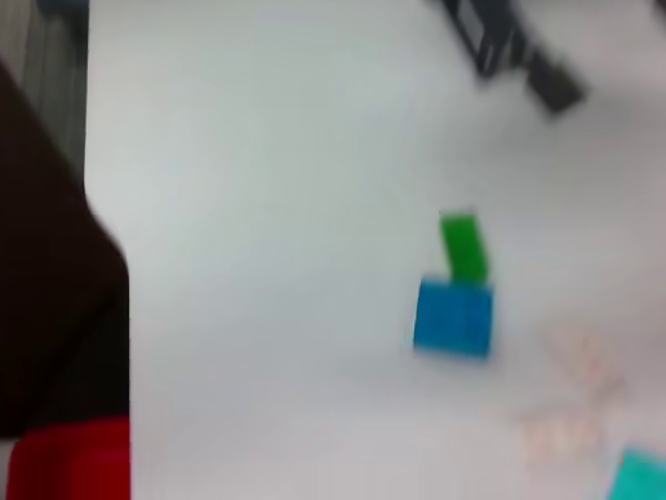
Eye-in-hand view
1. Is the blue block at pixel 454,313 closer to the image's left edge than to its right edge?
No.
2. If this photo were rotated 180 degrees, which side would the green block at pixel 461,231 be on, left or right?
Left.
